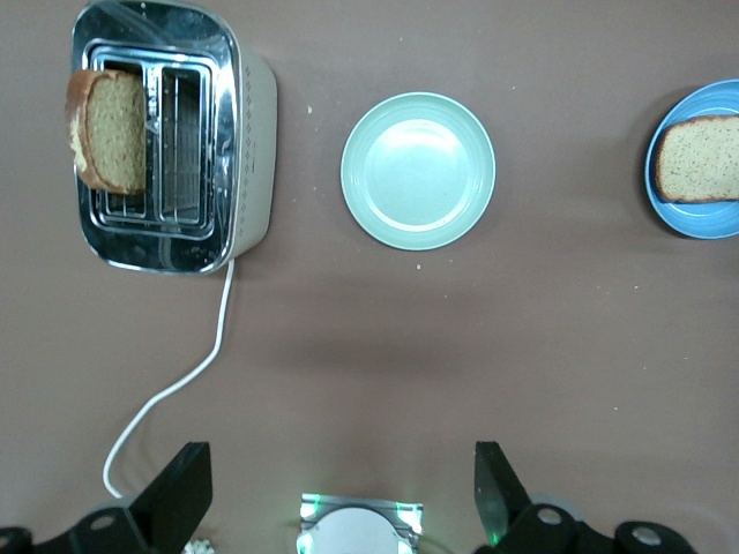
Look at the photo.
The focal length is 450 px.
Question: What is the toaster's position relative to the fingertips, in the tool frame?
(1) right 15.6 cm / down 10.4 cm / forward 27.5 cm
(2) left 15.6 cm / down 10.4 cm / forward 27.5 cm
(3) right 15.6 cm / up 10.4 cm / forward 27.5 cm
(4) left 15.6 cm / up 10.4 cm / forward 27.5 cm
Answer: 4

Question: Determine the displacement, expressed in the gripper frame, that brings the fingertips to the slice near (106, 115).
(1) right 22.1 cm / down 18.6 cm / forward 23.6 cm
(2) left 22.1 cm / up 18.6 cm / forward 23.6 cm
(3) left 22.1 cm / down 18.6 cm / forward 23.6 cm
(4) right 22.1 cm / up 18.6 cm / forward 23.6 cm
Answer: 2

